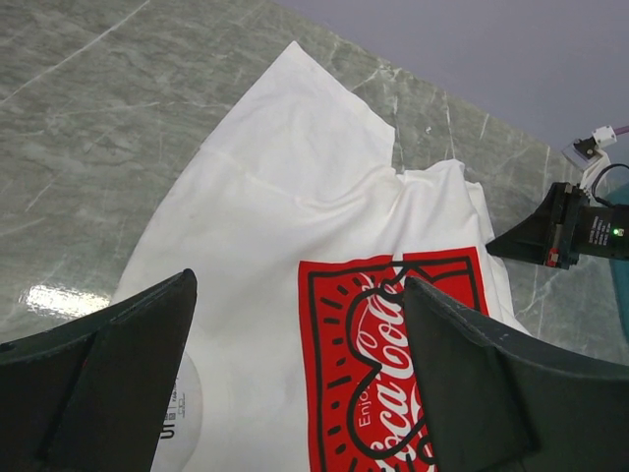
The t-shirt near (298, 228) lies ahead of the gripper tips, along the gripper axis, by 0.187 m.
